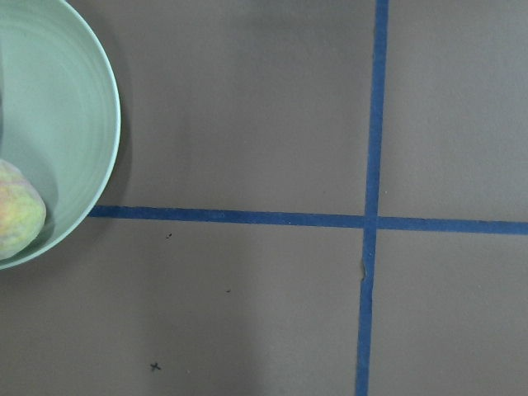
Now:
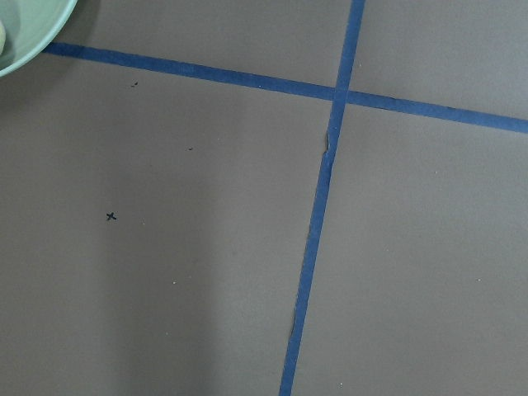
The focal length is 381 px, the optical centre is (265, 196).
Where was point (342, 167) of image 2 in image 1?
[382, 292]
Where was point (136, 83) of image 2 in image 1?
[170, 235]
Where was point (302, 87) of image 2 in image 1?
[331, 218]
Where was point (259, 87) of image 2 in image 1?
[289, 223]
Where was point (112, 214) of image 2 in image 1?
[156, 365]
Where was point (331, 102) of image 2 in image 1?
[362, 230]
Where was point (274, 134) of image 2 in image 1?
[309, 268]
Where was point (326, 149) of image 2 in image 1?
[363, 276]
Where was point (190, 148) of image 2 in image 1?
[228, 291]
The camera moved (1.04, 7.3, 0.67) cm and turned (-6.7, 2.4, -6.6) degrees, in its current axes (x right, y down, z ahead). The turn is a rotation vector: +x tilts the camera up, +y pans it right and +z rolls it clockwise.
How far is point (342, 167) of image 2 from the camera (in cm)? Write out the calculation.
Match in image 1: (382, 292)
Lens distortion: small
Corrected for the turn = (382, 292) rotated by (6.7, -2.4, 6.6) degrees = (353, 256)
Shift in y = 256 − 167 = 89 px
Pixels from centre = 256 − 196 = 60 px
Depth = (focal length × move down − pixels from centre × move ahead) / shift = (381 × 7.3 − 60 × 0.67) / 89 = (2781.3 − 40.2) / 89 = 2741.1 / 89 = 30.8 cm
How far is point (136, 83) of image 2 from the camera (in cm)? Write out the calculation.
Match in image 1: (170, 235)
Lens distortion: small
Corrected for the turn = (170, 235) rotated by (6.7, -2.4, 6.6) degrees = (152, 178)
Shift in y = 178 − 83 = 95 px
Pixels from centre = 178 − 196 = -18 px
Depth = (focal length × move down − pixels from centre × move ahead) / shift = (381 × 7.3 − (-18) × 0.67) / 95 = (2781.3 − (-12.06)) / 95 = 2793.36 / 95 = 29.4 cm
